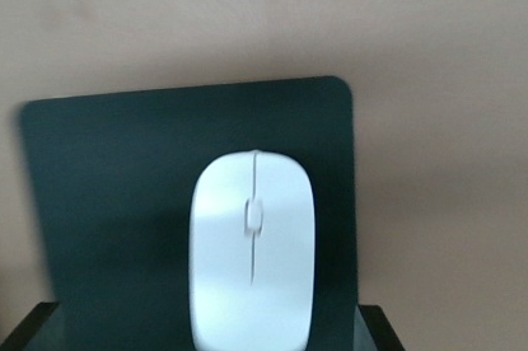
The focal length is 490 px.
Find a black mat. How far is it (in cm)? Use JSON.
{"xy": [112, 202], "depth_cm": 25.4}
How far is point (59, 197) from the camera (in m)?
0.254
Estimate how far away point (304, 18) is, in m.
0.231
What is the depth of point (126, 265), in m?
0.263
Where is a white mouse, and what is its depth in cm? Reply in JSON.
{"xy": [251, 258], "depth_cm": 25.3}
